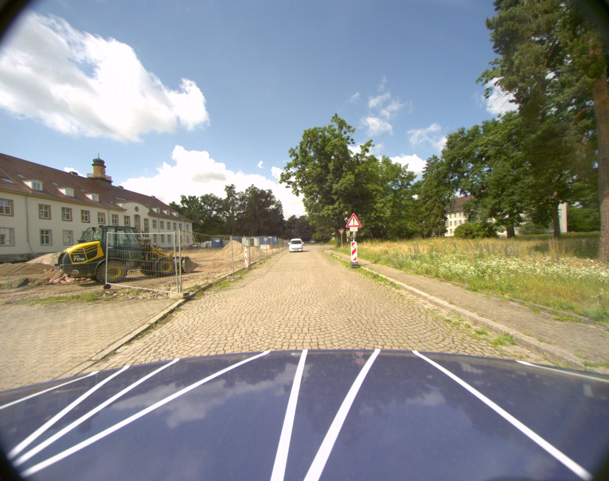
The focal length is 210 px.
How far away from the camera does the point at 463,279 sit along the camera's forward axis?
628cm

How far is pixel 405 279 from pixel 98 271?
12.5 m

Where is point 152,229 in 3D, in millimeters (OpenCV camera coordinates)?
(-39104, -3469, 54578)

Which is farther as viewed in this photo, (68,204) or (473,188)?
(473,188)

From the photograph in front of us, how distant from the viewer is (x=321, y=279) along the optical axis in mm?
9768

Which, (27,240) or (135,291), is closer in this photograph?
(135,291)

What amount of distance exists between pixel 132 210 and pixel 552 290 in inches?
2480

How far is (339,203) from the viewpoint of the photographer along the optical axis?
2922 centimetres

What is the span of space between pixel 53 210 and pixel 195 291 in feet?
145

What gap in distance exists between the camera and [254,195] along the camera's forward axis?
2982 inches

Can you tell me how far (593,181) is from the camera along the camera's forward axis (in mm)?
10130

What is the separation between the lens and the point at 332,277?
10162 mm

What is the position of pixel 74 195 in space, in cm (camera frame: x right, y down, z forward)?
(-4001, -819, 3698)

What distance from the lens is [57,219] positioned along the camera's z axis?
3342 centimetres

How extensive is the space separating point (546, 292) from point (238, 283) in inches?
373

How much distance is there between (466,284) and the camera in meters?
6.20

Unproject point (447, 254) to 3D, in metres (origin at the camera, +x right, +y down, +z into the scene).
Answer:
(7.94, 0.66, 11.96)

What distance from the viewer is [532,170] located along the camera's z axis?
11499 mm

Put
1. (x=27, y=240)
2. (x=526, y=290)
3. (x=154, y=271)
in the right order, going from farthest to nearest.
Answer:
(x=27, y=240), (x=154, y=271), (x=526, y=290)

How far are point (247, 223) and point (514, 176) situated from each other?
7075 cm

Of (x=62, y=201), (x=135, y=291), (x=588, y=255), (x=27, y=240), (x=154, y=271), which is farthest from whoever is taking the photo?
(x=62, y=201)

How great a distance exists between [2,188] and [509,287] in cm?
4929

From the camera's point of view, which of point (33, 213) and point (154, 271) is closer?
point (154, 271)
